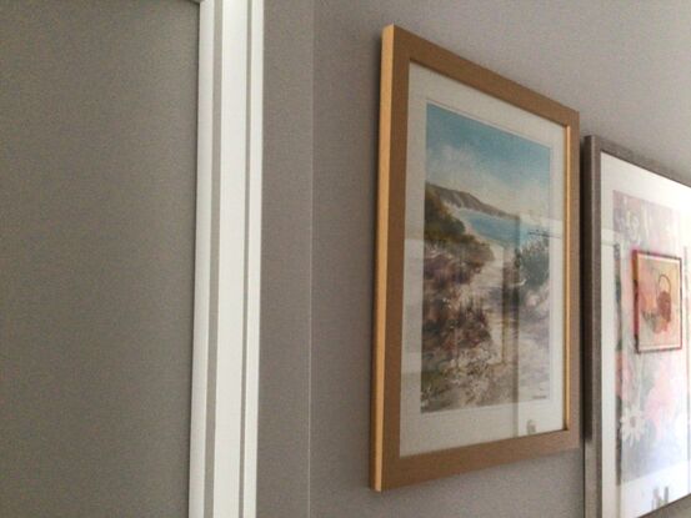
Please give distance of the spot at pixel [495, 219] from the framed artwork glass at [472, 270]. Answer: 0.4 feet
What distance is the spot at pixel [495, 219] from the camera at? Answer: 6.5 feet
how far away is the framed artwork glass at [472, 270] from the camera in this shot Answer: 6.4 feet
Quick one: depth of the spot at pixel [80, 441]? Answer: 5.1 feet
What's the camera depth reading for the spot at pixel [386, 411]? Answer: 5.8 feet
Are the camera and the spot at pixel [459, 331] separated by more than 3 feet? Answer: Yes
